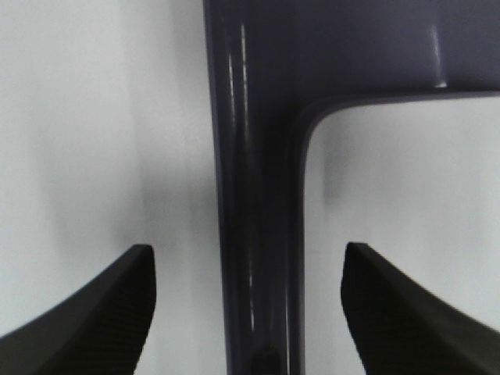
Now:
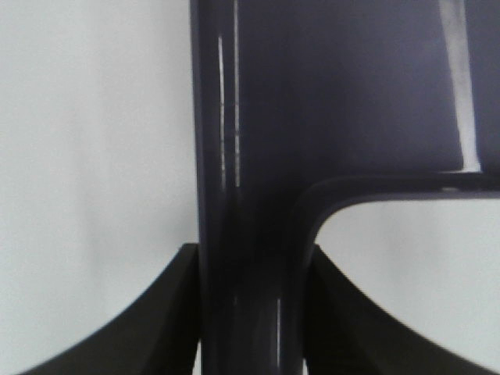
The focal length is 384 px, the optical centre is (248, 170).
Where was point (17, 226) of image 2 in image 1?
out of view
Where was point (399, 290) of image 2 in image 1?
[463, 218]
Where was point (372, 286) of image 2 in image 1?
[429, 213]
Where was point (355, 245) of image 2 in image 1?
[410, 163]
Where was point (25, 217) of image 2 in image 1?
out of view
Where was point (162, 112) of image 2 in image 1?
out of view
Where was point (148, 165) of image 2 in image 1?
[142, 56]
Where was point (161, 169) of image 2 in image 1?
[159, 62]
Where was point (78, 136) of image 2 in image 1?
[48, 16]
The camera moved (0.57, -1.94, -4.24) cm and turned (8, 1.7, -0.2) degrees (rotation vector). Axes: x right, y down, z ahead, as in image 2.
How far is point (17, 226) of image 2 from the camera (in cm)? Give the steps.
Match in image 1: out of view, so can't triangulate
Depth ~ 18.6 cm
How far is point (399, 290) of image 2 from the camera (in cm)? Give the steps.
Match in image 1: (463, 218)
Lens distortion: small
With the camera's turn undone = (463, 218) rotated by (-8, -1.7, 0.2) degrees = (454, 273)
Parallax in x = 454 - 399 = 55 px
Pixels from centre = 454 - 248 = 206 px
Depth = (focal length * move right - pixels from centre * move ahead) / parallax = (384 * 0.57 - 206 * (-4.24)) / 55 = (218.88 - (-873.44)) / 55 = 1092.32 / 55 = 19.9 cm
